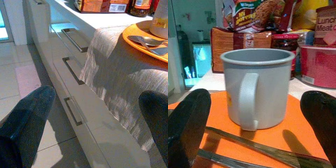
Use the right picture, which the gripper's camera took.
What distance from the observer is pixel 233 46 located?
36.4cm

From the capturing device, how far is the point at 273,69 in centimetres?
13.3

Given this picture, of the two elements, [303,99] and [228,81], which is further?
[228,81]

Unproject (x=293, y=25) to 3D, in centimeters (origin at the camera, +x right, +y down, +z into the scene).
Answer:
(11.6, -16.6, 40.3)

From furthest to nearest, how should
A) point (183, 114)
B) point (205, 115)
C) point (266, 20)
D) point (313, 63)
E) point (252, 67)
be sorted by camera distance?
point (266, 20) → point (313, 63) → point (252, 67) → point (205, 115) → point (183, 114)

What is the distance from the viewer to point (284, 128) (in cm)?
15.5

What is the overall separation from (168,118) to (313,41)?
33.8 cm

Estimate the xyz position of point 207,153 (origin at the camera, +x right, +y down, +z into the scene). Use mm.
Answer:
(-40, 61, 124)

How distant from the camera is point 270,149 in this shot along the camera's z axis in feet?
0.42

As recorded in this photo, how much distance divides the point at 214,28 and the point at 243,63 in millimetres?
275

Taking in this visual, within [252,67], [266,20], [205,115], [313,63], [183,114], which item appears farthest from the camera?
[266,20]

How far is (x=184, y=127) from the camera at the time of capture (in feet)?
0.19

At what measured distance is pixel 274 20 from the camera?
0.35 meters

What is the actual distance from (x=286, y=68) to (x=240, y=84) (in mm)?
49

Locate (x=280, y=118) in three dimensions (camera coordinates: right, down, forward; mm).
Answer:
(32, 38, 159)

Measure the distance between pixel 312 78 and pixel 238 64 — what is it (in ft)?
0.71

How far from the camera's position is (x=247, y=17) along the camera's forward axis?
1.132 feet

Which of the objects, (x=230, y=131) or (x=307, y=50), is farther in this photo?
(x=307, y=50)

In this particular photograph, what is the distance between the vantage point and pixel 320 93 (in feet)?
0.29

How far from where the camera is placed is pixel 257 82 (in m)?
0.13

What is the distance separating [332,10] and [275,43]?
0.408ft

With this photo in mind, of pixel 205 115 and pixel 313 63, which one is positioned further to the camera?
pixel 313 63
